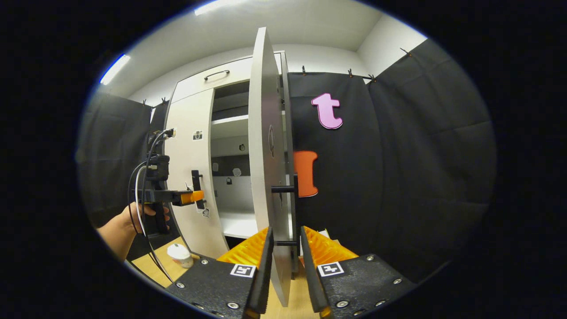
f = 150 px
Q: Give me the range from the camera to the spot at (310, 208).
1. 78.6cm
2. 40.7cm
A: 1. 78.6cm
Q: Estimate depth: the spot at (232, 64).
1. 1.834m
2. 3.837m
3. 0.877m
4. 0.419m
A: 4. 0.419m
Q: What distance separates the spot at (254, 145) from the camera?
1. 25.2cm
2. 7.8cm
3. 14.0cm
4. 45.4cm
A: 3. 14.0cm
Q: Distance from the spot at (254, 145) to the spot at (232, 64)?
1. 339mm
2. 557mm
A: 2. 557mm
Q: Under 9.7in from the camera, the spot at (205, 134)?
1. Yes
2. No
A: 2. No
